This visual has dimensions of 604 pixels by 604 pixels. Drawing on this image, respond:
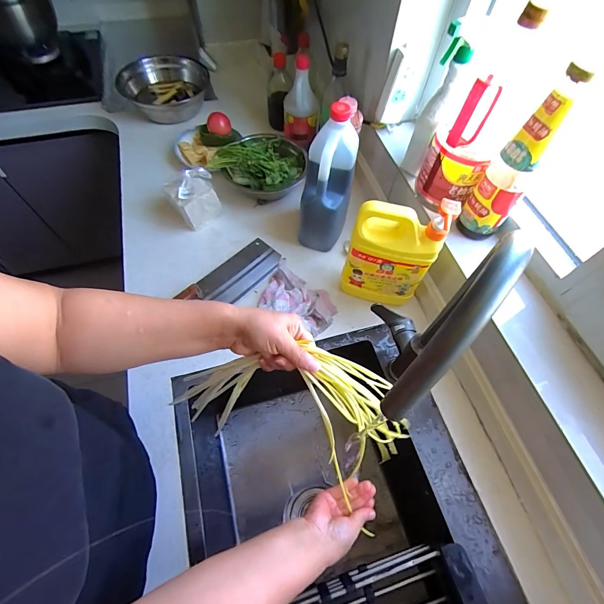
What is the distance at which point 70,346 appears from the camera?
34.5 centimetres

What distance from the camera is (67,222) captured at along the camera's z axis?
1356 mm

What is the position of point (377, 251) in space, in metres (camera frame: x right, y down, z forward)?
(0.124, -0.083, 0.539)

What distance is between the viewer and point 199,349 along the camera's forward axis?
389 millimetres

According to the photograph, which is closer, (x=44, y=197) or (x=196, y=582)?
(x=196, y=582)

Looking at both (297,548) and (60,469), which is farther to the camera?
(297,548)

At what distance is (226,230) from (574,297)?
66.8cm

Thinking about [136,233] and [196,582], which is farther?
[136,233]

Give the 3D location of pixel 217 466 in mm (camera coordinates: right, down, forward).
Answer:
(-174, 338, 666)

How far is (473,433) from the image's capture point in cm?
56.9

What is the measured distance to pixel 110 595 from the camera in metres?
0.322

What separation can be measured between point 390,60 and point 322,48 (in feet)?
1.744

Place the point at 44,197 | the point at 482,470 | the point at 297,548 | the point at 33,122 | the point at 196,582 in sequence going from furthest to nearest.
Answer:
the point at 44,197
the point at 33,122
the point at 482,470
the point at 297,548
the point at 196,582

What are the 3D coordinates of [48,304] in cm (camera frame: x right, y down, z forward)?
(-25.1, 0.2, 32.5)

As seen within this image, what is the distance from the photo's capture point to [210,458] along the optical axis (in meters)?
0.629

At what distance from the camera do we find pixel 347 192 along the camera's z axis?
2.167 feet

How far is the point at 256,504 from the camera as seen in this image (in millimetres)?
672

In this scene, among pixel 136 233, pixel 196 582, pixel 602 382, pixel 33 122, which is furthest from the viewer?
pixel 33 122

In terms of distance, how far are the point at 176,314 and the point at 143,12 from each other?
2.384 meters

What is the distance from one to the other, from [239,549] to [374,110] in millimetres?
835

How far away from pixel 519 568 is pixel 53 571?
1.952 feet

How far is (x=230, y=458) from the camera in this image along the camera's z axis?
28.08 inches

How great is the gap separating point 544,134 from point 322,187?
0.329 metres
